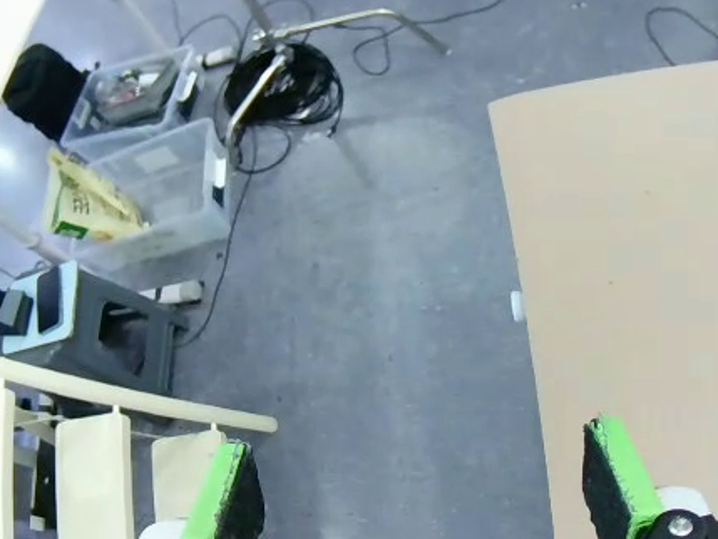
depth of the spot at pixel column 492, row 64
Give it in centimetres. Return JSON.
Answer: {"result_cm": 171.6}
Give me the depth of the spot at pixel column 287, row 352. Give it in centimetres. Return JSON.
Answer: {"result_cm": 157.9}
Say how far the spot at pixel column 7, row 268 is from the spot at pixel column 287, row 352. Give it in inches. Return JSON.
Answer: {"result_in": 50.9}
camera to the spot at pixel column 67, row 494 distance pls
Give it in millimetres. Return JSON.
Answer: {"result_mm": 1159}
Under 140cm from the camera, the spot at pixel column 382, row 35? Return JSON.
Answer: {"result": false}
